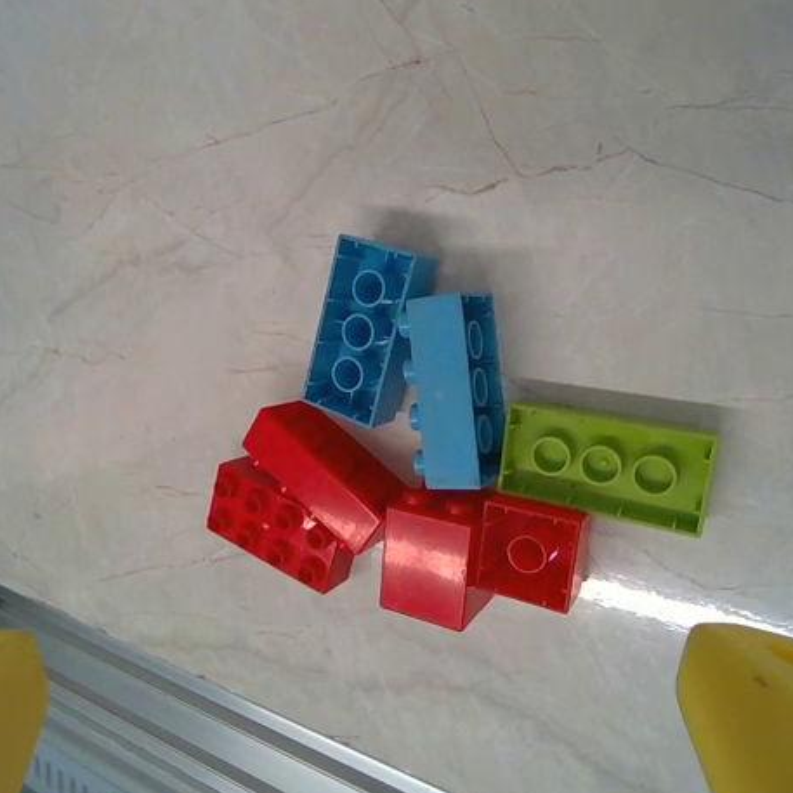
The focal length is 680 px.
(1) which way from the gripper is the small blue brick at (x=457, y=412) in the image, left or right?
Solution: Right
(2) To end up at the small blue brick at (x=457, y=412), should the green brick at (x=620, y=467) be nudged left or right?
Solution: Left
